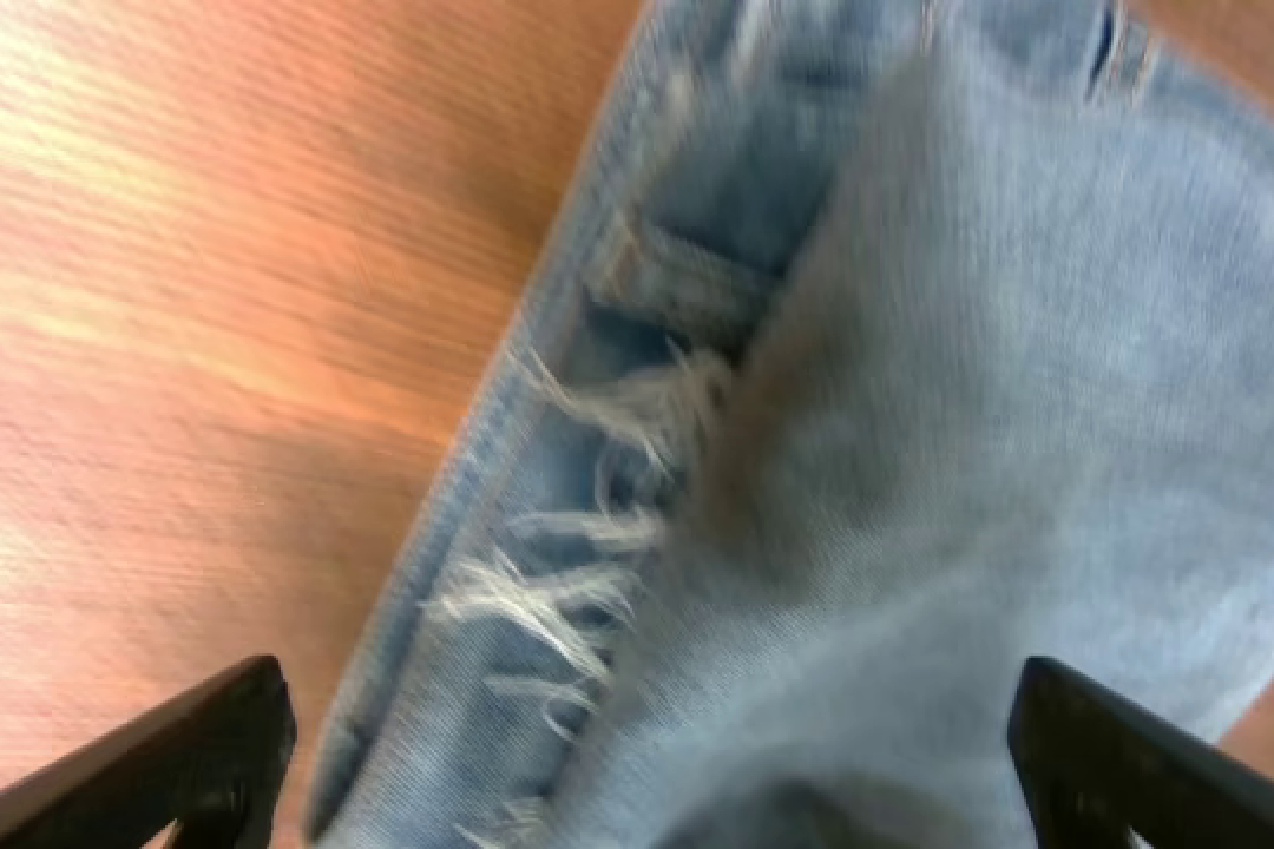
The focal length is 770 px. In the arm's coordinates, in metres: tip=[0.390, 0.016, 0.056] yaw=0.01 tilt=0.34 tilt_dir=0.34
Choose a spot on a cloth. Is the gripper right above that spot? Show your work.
Cloth: pixel (942, 411)
Spot straight below the gripper: (547, 485)
Error right in the image ≈ 0.086 m
Error up in the image ≈ 0.011 m
Image right, in the arm's axes = (cos(yaw), sin(yaw)) = (cos(0.01), sin(0.01)) = (1.000, 0.010)
Image up, in the arm's axes = (-sin(yaw), cos(yaw)) = (-0.010, 1.000)
Move = error right * image right + error up * image up = 0.086 * (1.000, 0.010) + 0.011 * (-0.010, 1.000) = (0.086, 0.012) m
Target = tip + move = (0.390, 0.016) + (0.086, 0.012) = (0.476, 0.028) m
Distance to move = sqrt(0.086^2 + 0.012^2) = 0.087 m
Lined up (within 0.02 m)? 0.087 >= 0.02, so no
